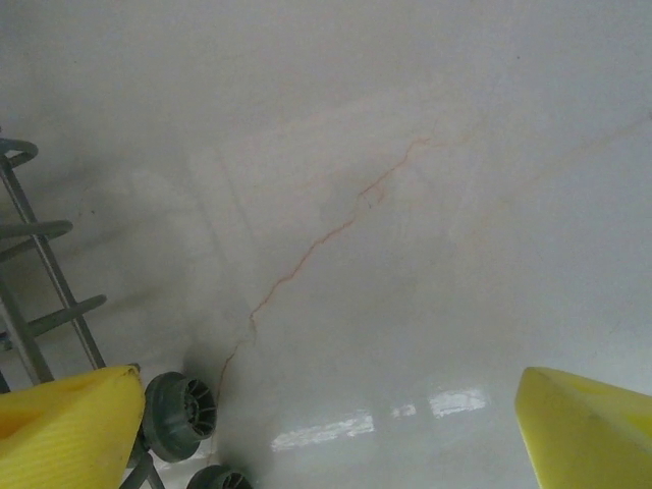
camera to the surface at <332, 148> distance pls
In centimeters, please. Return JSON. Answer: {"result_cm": 16.7}
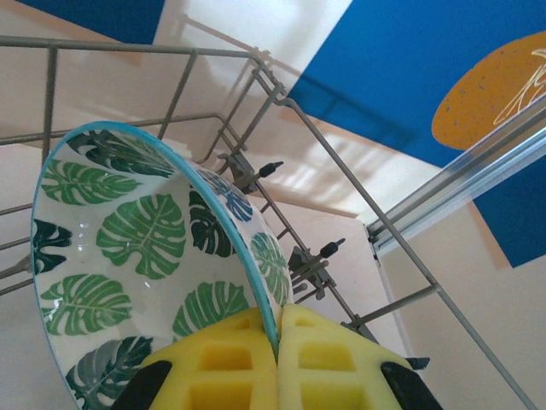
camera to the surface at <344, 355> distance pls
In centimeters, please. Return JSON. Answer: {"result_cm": 7.0}
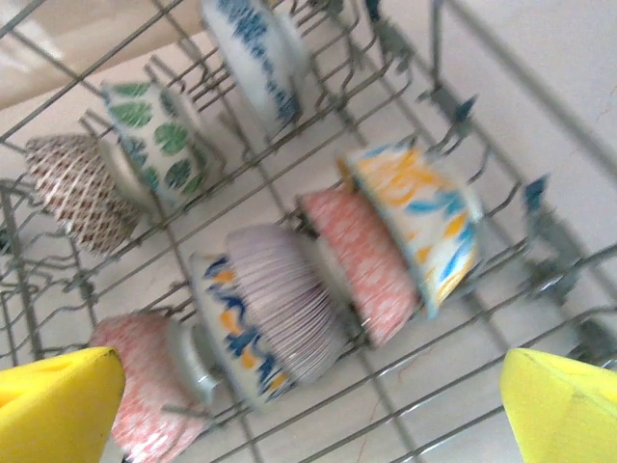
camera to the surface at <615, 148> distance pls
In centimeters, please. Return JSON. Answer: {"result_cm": 28.8}
